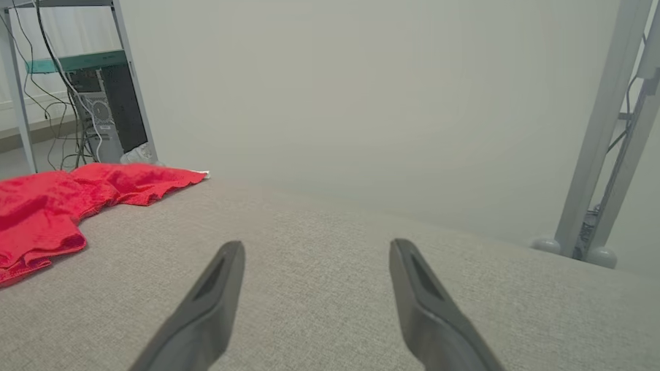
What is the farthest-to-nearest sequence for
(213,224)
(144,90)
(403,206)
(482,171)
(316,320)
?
(144,90) > (403,206) > (482,171) > (213,224) > (316,320)

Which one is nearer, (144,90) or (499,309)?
(499,309)

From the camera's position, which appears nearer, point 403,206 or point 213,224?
point 213,224

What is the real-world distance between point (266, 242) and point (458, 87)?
0.398 metres

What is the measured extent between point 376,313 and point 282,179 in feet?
1.912

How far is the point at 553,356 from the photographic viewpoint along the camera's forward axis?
204 mm

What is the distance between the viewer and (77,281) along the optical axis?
277mm

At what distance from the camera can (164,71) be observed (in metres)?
0.843

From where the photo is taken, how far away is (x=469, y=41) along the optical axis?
21.27 inches

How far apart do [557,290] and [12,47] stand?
179.6 cm

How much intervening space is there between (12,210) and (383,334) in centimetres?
38.6

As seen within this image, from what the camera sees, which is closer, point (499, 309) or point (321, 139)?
point (499, 309)

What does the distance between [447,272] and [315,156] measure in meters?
0.479

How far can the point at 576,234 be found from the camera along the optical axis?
56.5 centimetres

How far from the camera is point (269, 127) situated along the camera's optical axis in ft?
2.493

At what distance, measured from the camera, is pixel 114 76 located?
146.3cm

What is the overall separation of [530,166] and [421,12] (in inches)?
11.02

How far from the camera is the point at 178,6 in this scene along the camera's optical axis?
756 mm

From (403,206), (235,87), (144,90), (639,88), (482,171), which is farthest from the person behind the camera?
(144,90)

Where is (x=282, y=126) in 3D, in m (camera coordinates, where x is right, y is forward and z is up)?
(-0.096, 0.742, 0.118)

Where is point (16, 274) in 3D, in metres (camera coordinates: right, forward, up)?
(-0.261, 0.278, -0.073)

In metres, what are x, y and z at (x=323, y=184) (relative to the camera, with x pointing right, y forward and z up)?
(-0.013, 0.747, 0.001)

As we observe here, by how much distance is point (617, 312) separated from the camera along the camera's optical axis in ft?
0.803
